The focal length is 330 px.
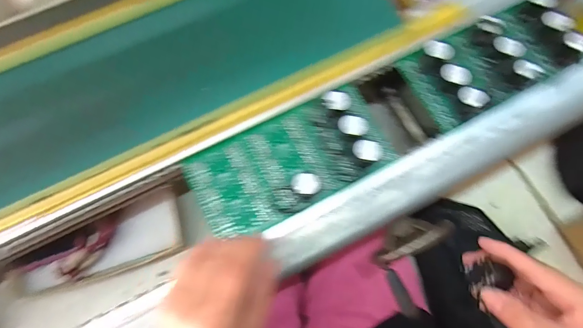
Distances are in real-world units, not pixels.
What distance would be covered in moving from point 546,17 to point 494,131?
148mm

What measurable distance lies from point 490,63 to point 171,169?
1.205ft

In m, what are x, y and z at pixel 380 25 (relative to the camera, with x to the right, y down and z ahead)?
(0.103, -0.161, 0.387)

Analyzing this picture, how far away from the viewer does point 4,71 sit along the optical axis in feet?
1.184

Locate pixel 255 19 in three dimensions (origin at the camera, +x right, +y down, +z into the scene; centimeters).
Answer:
(-4.2, -16.8, 38.7)

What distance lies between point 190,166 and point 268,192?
0.086 meters

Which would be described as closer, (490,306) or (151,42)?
(490,306)

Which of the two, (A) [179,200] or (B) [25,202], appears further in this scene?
(A) [179,200]

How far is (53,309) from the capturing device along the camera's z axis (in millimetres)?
416

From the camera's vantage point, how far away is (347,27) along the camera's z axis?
0.392 metres

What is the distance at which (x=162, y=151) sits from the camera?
33.8cm

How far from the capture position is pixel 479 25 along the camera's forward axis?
369mm

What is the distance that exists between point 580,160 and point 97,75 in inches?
31.16

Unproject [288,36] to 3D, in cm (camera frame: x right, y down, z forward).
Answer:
(-0.3, -15.1, 39.3)

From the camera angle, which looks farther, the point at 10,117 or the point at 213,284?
the point at 10,117

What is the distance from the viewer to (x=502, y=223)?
0.552m

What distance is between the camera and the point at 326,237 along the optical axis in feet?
1.049

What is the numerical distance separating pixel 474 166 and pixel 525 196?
0.290 m

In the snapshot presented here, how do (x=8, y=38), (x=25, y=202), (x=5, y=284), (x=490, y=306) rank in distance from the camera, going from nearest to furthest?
(x=490, y=306) → (x=25, y=202) → (x=8, y=38) → (x=5, y=284)

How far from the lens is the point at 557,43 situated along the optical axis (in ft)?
1.210

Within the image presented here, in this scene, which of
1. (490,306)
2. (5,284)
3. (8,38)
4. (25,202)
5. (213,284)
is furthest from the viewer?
(5,284)

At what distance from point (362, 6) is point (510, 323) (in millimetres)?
342

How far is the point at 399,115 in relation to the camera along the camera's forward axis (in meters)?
0.443
